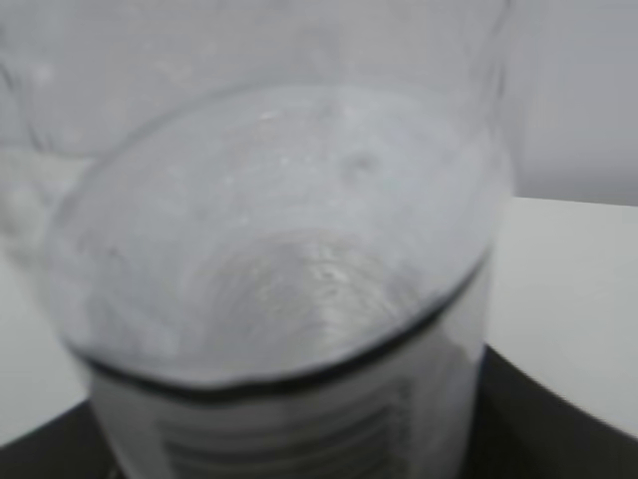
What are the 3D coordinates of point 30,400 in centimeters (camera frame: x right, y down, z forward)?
(-14.7, 9.1, 24.9)

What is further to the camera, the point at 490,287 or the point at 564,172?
the point at 564,172

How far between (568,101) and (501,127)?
42mm

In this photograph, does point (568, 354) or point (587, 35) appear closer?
point (568, 354)

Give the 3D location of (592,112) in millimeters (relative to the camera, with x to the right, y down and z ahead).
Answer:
(173, -70, 315)

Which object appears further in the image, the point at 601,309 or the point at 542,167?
the point at 542,167

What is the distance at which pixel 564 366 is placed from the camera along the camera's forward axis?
0.232 m

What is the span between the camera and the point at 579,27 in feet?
0.943

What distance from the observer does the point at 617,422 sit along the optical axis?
208 mm

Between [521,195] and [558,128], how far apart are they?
0.186ft

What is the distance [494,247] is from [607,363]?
3.55 inches

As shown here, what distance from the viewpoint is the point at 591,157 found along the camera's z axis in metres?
0.334

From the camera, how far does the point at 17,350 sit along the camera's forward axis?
10.91 inches

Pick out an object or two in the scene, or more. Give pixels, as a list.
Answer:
- bottle [289, 258]

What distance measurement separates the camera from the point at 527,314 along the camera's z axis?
25.8 cm

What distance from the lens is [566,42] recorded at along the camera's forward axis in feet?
0.964

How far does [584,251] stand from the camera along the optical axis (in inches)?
11.38
